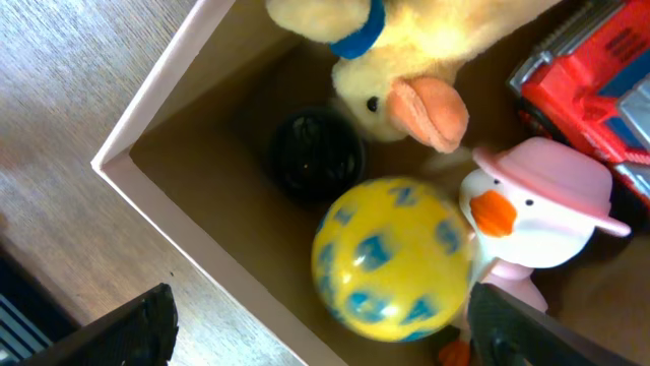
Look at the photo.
Please report the distance between the lens and the ball seen at column 391, row 253.
Answer: 4.8 in
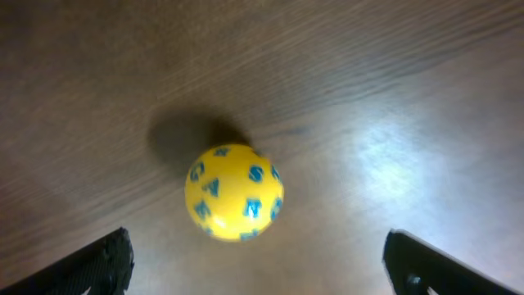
Please report the distance between the lens and the ball seen at column 233, row 183.
Answer: 6.0 in
